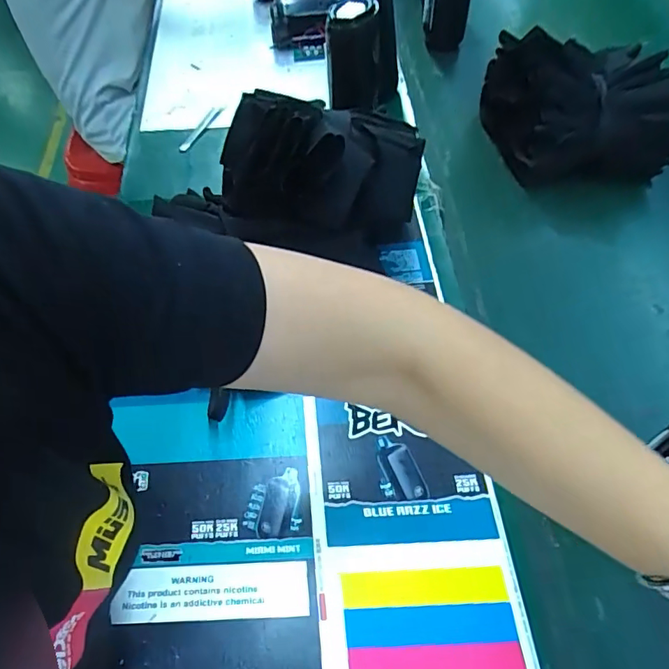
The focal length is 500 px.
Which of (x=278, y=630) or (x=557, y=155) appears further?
(x=557, y=155)

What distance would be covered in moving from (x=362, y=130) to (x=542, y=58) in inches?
10.58

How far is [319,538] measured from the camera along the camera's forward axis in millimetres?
396

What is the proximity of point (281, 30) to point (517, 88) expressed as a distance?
35.4 cm

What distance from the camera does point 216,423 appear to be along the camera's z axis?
1.467 feet

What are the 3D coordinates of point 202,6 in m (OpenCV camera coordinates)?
(-0.240, -0.572, 0.933)

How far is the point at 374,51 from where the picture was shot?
638mm

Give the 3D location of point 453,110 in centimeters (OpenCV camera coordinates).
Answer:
(15.9, -30.4, 75.6)

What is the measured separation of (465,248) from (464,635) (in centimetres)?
39.5

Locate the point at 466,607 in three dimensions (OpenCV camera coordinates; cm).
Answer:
(10.0, 21.0, 37.2)

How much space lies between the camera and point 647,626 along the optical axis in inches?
14.65

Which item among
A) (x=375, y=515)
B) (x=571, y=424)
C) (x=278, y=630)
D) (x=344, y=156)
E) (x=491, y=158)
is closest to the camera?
(x=571, y=424)

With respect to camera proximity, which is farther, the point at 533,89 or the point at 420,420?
the point at 533,89

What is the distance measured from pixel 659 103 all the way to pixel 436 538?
20.92 inches

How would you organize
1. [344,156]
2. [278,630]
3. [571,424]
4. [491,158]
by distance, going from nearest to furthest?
[571,424] → [278,630] → [344,156] → [491,158]

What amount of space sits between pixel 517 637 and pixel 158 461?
0.321 m

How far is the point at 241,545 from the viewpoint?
387 mm

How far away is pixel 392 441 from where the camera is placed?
454 millimetres

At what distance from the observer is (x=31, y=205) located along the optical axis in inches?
6.42

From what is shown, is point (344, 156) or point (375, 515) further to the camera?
point (344, 156)

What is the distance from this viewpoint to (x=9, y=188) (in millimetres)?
161

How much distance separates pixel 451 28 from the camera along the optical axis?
0.804 metres

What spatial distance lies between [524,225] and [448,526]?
1.337 feet
